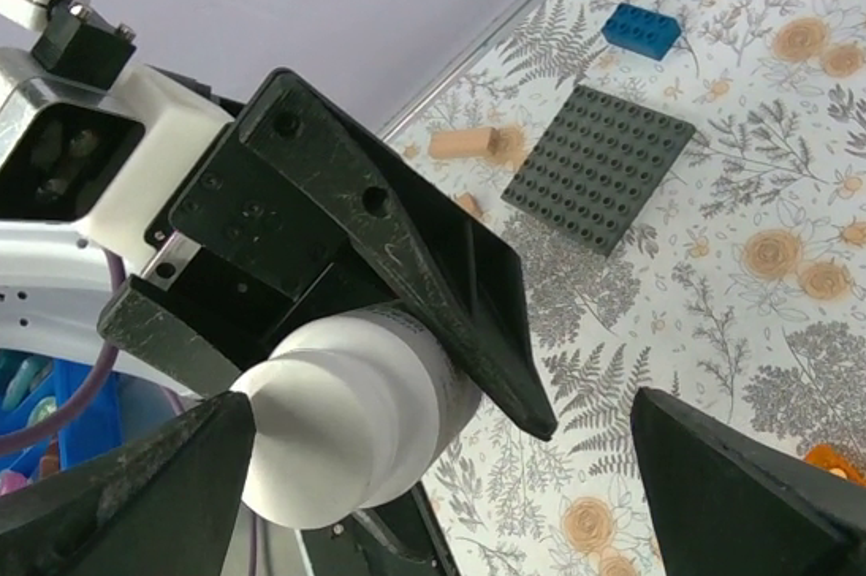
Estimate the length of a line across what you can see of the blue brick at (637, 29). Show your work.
Actual size ≈ 6.3 cm
Edge pixels: (609, 19), (673, 42)
Size in pixels = sqrt((673 - 609)^2 + (42 - 19)^2) = 68 px
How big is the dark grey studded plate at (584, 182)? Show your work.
Actual size ≈ 12.6 cm
Edge pixels: (554, 226), (637, 106)
Size in pixels = sqrt((637 - 554)^2 + (226 - 106)^2) = 146 px
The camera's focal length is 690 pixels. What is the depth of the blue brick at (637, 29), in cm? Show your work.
Depth = focal length * actual size / size in pixels = 690 * 6.3 / 68 = 63.9 cm
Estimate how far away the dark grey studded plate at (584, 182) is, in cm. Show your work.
Depth = focal length * actual size / size in pixels = 690 * 12.6 / 146 = 59.5 cm
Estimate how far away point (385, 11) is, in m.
0.74
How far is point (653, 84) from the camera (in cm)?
59.7
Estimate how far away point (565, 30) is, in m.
0.68
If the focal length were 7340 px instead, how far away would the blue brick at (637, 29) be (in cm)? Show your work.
Depth = focal length * actual size / size in pixels = 7340 * 6.3 / 68 = 680.0 cm
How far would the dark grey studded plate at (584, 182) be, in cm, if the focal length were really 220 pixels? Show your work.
Depth = focal length * actual size / size in pixels = 220 * 12.6 / 146 = 19.0 cm
